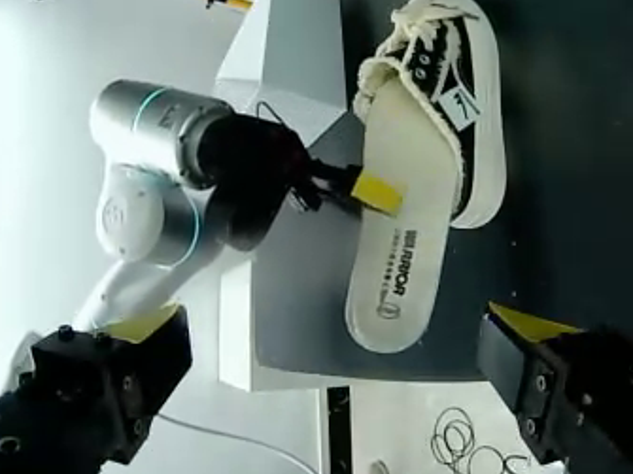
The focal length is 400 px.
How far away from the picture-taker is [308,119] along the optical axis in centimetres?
60.3

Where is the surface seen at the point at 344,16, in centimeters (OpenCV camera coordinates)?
(4.8, -39.2, 63.2)

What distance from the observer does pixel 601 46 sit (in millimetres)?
222

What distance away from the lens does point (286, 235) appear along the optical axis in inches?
28.90

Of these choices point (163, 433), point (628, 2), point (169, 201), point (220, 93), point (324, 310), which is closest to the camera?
point (628, 2)

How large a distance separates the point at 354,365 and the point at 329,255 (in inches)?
6.51

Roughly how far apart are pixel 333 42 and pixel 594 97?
48.0 cm

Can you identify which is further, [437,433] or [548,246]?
[437,433]

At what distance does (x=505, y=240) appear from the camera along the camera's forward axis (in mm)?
308

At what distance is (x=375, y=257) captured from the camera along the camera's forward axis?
0.299m

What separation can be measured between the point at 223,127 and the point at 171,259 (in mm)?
168

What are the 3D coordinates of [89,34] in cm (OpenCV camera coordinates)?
(-111.3, -91.2, 150.3)

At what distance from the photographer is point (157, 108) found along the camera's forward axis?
0.375 m

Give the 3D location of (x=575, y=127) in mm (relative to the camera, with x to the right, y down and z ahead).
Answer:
(198, -77, 249)

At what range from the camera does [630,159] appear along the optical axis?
20.7cm

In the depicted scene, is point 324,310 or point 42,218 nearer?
point 324,310

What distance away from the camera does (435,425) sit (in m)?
1.307

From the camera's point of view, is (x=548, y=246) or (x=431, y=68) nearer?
(x=548, y=246)

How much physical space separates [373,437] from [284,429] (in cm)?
40.4

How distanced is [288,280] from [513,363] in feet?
2.052

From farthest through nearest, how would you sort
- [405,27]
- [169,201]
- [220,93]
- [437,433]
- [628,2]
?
[437,433], [220,93], [169,201], [405,27], [628,2]

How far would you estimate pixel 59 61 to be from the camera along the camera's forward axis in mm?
1434

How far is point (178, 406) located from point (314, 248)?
1.288 meters
